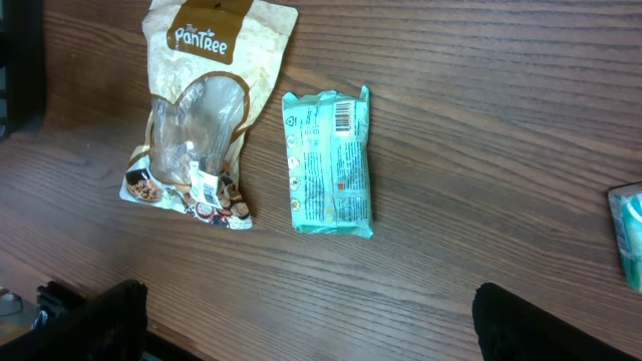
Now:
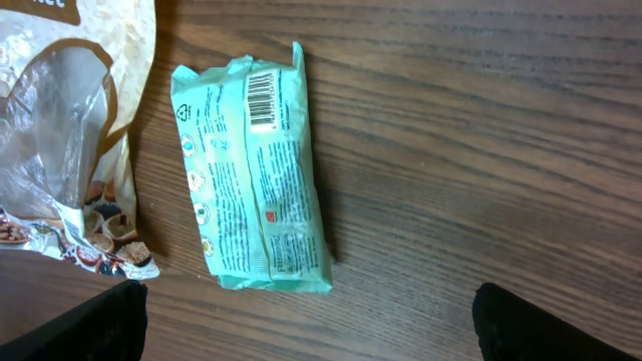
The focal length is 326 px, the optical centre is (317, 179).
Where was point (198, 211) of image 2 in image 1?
[292, 181]
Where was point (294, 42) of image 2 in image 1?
[363, 85]
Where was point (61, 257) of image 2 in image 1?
[184, 211]
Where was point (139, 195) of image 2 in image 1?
[242, 173]
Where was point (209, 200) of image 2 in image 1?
[300, 175]
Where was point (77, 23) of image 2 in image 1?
[229, 63]
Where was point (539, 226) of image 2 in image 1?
[498, 200]
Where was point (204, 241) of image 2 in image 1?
[293, 201]
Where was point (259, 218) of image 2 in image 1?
[332, 187]
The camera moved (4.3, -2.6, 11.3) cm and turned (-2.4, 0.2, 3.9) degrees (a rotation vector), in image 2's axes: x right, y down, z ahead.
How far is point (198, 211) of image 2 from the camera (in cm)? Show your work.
Same point in image 1: (292, 181)
Lens distortion: small
Corrected for the turn = (292, 181) rotated by (2.4, -0.2, -3.9) degrees = (291, 169)
Parallax in x = 291 − 198 = 93 px
Pixels from centre = 291 − 317 = -26 px
Depth = (focal length × move right − pixels from centre × move ahead) ÷ parallax = (326 × 4.3 − (-26) × 11.3) ÷ 93 = (1401.8 − (-293.8)) ÷ 93 = 1695.6 ÷ 93 = 18.2 cm
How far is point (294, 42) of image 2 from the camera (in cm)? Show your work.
Same point in image 1: (363, 85)
Lens distortion: small
Corrected for the turn = (363, 85) rotated by (2.4, -0.2, -3.9) degrees = (355, 67)
Parallax in x = 355 − 294 = 61 px
Pixels from centre = 355 − 317 = 38 px
Depth = (focal length × move right − pixels from centre × move ahead) ÷ parallax = (326 × 4.3 − 38 × 11.3) ÷ 61 = (1401.8 − 429.4) ÷ 61 = 972.4 ÷ 61 = 15.9 cm
